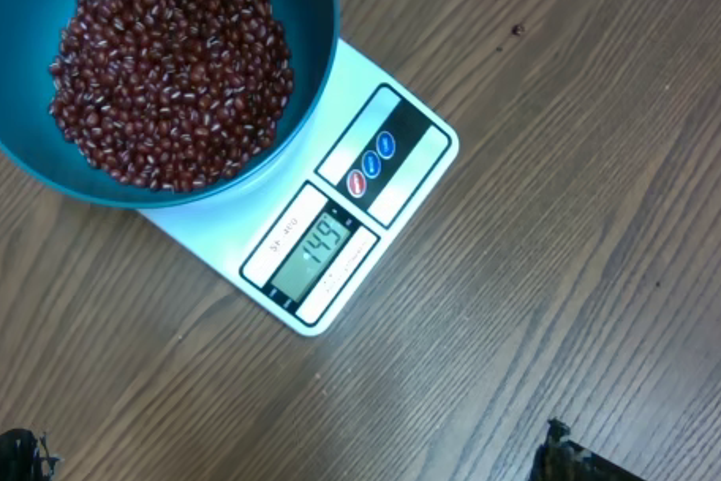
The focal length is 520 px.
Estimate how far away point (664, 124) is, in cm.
32.3
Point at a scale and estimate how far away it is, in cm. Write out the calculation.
Location: (294, 234)
Endpoints: (228, 278), (385, 73)
Size in pixels = sqrt((385 - 228)^2 + (278 - 73)^2) = 258 px
Actual size ≈ 15.1 cm
Distance from the camera = focal length * actual size / size in pixels = 520 * 15.1 / 258 = 30.4 cm
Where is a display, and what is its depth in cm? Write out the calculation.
Location: (326, 238)
Endpoints: (284, 293), (338, 221)
Size in pixels = sqrt((338 - 284)^2 + (293 - 221)^2) = 90 px
Actual size ≈ 5.3 cm
Distance from the camera = focal length * actual size / size in pixels = 520 * 5.3 / 90 = 30.6 cm
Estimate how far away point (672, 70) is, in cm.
32.4
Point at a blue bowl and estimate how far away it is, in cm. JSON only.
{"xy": [5, 24], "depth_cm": 24.5}
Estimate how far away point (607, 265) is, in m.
0.320
